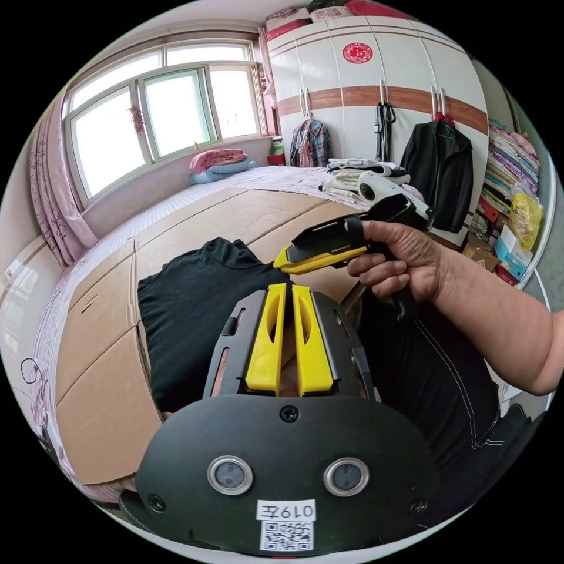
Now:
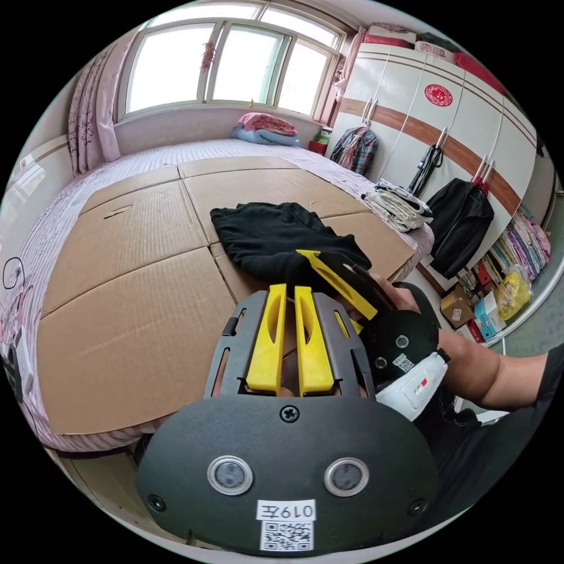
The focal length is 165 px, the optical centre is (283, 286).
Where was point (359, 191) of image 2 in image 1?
[317, 184]
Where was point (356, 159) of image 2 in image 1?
[314, 154]
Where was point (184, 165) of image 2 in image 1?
[142, 233]
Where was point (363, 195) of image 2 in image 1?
[320, 187]
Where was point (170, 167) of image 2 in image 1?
[130, 241]
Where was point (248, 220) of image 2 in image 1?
[166, 281]
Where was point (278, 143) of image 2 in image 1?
[233, 172]
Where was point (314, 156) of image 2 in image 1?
[270, 170]
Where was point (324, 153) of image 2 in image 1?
[284, 162]
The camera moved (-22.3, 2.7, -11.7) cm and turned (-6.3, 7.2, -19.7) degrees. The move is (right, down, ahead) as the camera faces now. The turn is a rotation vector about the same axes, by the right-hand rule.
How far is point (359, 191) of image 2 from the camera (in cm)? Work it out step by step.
Same point in image 1: (317, 184)
Lens distortion: too large to triangulate
Estimated depth ≈ 105.3 cm
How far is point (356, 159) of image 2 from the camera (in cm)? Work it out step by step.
Same point in image 1: (314, 154)
Lens distortion: too large to triangulate
Estimated depth ≈ 186.7 cm
